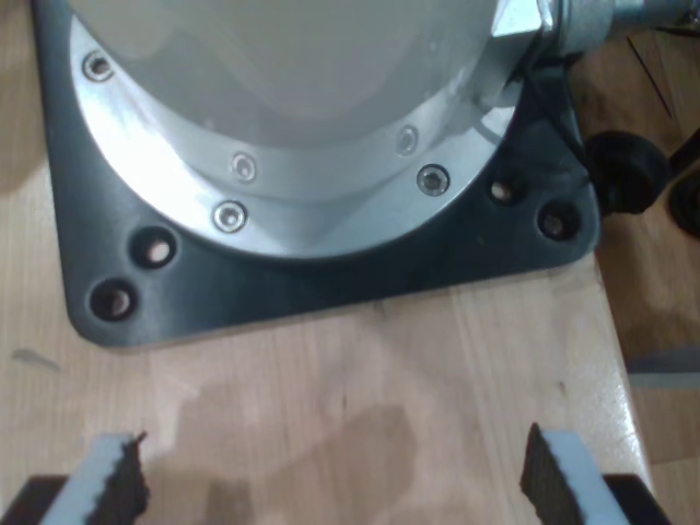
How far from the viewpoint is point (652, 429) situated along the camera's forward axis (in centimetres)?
85.9

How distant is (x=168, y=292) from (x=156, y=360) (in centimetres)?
1.9

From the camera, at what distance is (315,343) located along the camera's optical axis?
0.606ft

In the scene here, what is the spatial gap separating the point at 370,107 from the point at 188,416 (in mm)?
98

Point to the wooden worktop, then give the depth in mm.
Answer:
(362, 394), 183 mm

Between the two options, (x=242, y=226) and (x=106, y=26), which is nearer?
(x=106, y=26)

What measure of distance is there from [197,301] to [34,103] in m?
0.076

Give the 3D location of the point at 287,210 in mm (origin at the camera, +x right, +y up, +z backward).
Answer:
(-17, 15, -174)

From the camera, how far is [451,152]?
178 millimetres

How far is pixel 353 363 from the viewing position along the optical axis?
18.4cm

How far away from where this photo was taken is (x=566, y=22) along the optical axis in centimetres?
15.7

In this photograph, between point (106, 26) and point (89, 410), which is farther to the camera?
point (89, 410)

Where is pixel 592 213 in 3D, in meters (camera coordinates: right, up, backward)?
(0.068, 0.015, -0.191)

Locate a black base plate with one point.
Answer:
[328, 279]

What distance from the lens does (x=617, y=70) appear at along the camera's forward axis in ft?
3.325

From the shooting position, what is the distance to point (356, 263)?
0.185 m

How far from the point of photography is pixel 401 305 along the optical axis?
18.8cm

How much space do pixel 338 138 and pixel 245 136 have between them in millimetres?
20

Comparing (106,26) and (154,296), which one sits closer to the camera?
(106,26)
